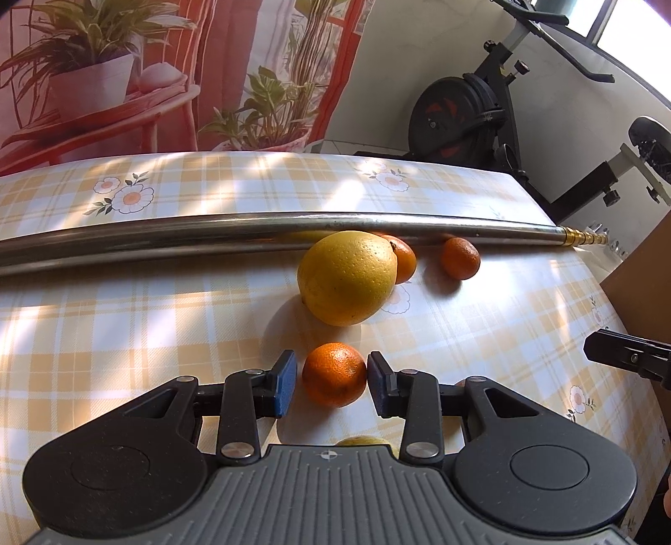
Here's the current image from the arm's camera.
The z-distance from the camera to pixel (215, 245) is 7.6 inches.
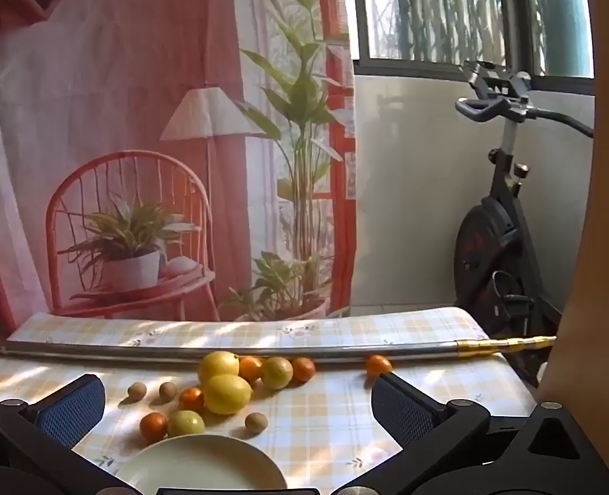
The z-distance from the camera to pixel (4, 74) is 24.6 inches.
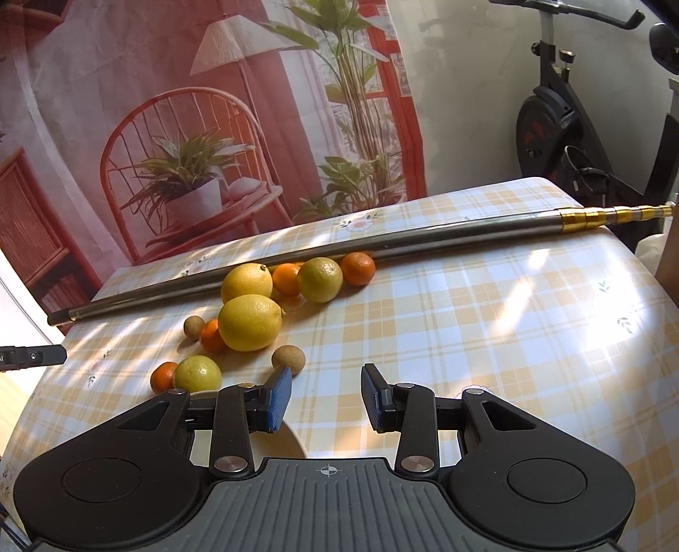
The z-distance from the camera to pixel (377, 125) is 31.9 inches.
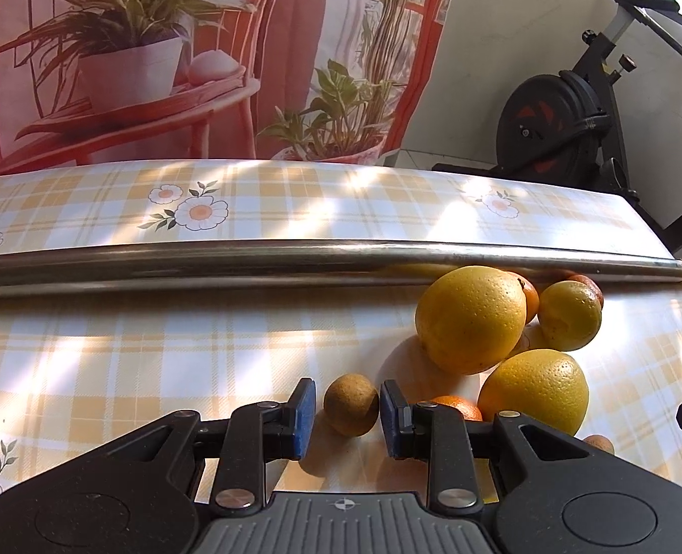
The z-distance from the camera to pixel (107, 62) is 13.1 inches.
